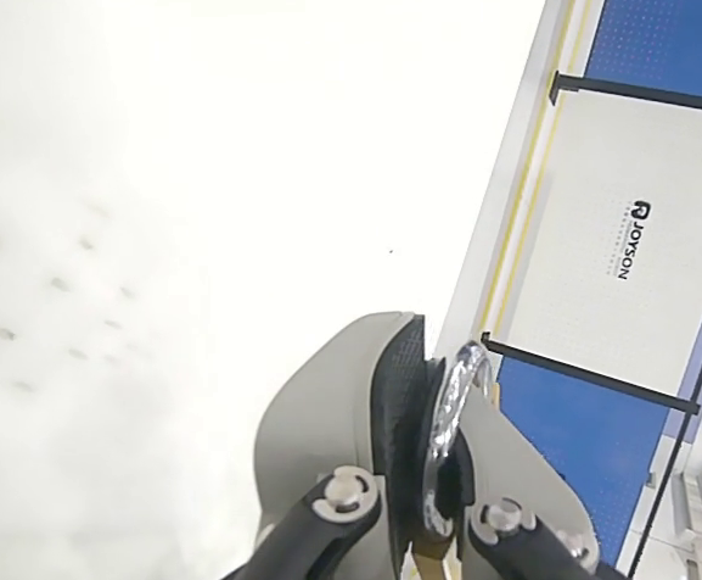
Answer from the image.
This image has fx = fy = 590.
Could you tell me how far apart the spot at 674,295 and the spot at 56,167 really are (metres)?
3.061 metres
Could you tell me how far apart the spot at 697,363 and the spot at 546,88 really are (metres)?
1.595 metres
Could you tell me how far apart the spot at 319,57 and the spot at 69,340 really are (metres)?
0.185 metres
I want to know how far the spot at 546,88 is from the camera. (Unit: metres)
2.978 metres
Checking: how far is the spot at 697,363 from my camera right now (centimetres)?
270.8 centimetres
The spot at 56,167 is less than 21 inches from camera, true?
Yes
